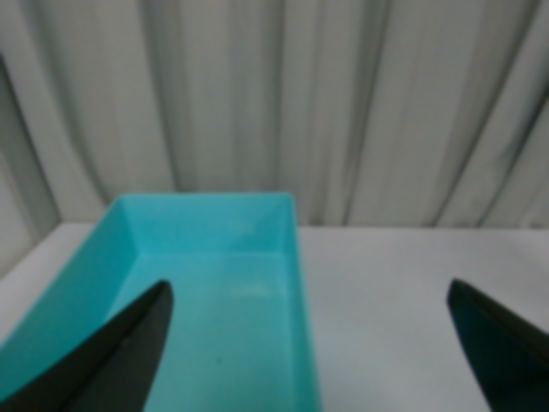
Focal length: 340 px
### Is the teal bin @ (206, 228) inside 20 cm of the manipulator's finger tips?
no

